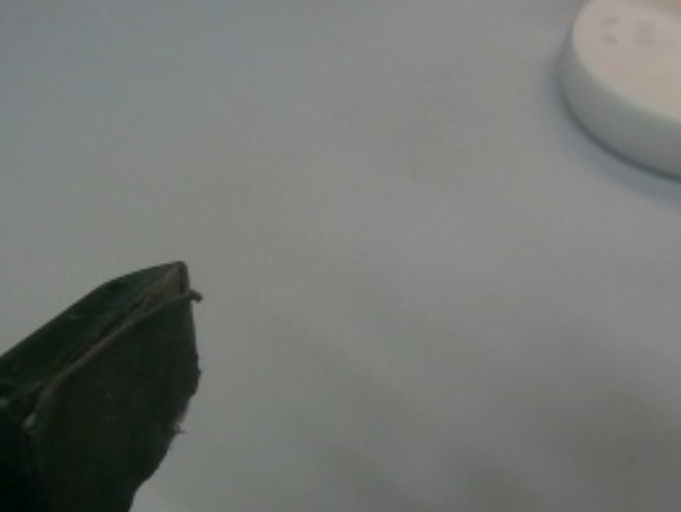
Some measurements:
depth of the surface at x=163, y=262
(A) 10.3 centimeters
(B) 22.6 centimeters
B
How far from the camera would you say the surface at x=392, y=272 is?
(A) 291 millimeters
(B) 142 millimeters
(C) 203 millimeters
C
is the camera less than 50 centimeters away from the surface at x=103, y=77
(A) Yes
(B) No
A
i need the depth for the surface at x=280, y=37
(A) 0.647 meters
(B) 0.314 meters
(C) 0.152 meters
B
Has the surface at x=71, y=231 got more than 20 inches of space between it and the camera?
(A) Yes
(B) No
B
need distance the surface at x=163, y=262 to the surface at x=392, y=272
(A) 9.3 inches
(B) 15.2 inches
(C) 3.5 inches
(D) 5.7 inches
C
